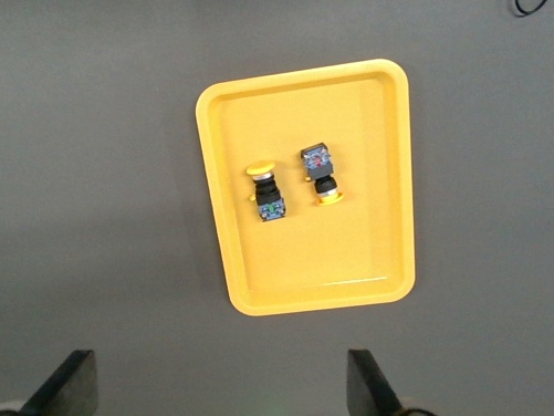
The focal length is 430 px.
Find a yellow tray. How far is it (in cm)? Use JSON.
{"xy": [343, 253], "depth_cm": 62.2}
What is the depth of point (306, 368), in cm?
68.9
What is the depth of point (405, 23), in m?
0.52
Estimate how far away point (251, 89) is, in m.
0.54
